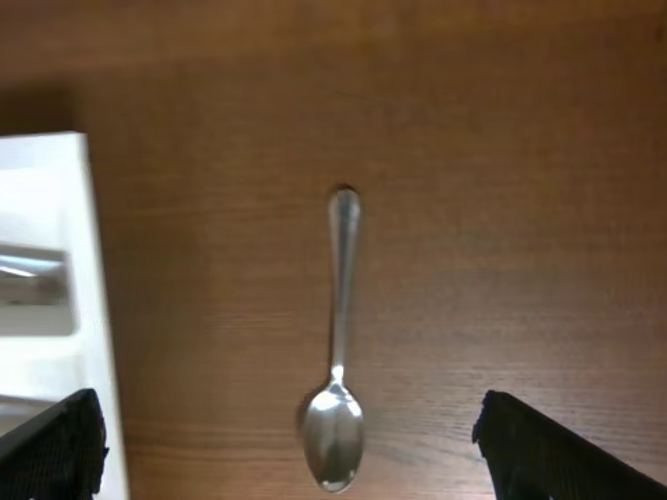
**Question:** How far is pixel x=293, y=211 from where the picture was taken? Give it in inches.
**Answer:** Its depth is about 11.3 inches.

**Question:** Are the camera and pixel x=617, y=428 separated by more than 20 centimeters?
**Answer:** Yep.

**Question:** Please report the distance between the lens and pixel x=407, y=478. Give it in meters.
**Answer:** About 0.312 meters.

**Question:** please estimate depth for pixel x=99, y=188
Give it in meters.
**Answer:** I'd say 0.286 meters.

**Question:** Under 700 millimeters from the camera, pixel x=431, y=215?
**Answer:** Yep.

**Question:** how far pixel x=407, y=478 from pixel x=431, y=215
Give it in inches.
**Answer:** About 7.0 inches apart.

